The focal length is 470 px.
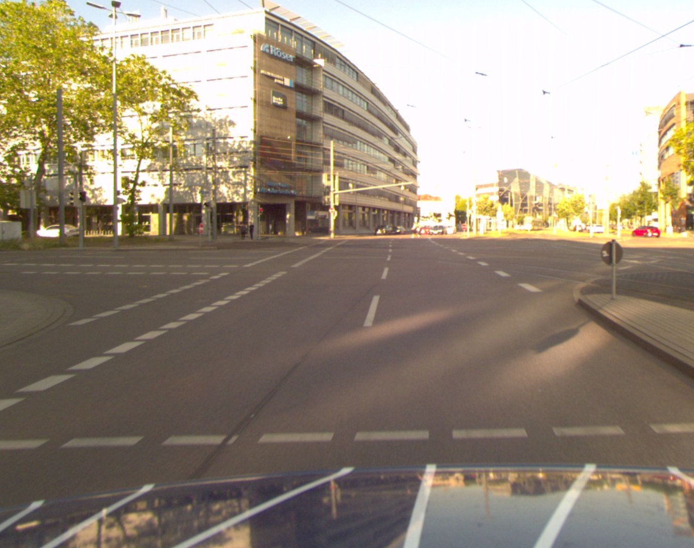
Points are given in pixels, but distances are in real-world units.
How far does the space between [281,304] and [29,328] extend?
4114mm

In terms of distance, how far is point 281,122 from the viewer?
5291 centimetres

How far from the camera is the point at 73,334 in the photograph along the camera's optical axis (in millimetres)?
8649

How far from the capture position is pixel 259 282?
14355mm

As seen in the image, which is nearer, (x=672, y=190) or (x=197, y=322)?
(x=197, y=322)

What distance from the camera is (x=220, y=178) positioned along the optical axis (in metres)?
54.4

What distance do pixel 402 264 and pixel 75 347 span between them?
1171cm

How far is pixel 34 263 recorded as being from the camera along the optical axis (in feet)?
70.6

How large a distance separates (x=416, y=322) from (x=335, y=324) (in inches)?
52.5

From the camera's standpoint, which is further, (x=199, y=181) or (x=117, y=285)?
(x=199, y=181)

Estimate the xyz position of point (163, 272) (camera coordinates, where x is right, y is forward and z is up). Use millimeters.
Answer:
(-6042, 17675, 150)

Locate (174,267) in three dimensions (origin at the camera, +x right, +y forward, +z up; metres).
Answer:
(-6.16, 19.12, 0.35)

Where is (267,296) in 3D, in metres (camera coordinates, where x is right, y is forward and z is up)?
(-1.73, 11.61, -0.48)

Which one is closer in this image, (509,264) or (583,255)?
(509,264)

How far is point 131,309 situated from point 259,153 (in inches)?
1696

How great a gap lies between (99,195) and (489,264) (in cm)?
5709

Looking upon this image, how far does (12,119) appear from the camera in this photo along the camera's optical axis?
39172 millimetres

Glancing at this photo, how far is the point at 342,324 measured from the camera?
8.05 meters

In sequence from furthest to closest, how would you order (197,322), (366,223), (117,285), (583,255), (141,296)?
(366,223) → (583,255) → (117,285) → (141,296) → (197,322)

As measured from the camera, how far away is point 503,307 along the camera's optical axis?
859 centimetres

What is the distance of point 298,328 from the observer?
7959 millimetres

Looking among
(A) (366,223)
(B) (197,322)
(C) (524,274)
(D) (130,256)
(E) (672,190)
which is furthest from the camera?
(A) (366,223)

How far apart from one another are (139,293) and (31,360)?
6.12 meters
